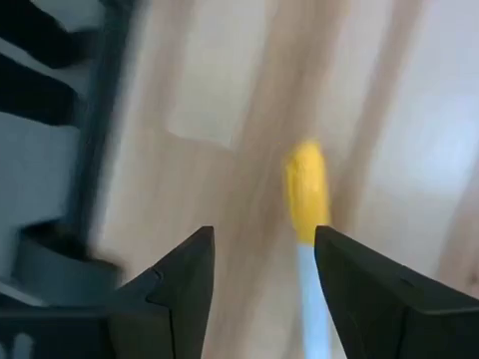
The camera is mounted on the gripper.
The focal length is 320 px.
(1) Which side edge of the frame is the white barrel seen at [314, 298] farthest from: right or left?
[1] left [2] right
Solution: 1
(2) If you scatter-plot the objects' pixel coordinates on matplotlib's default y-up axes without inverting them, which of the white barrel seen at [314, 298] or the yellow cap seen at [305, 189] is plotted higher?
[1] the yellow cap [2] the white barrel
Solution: 2
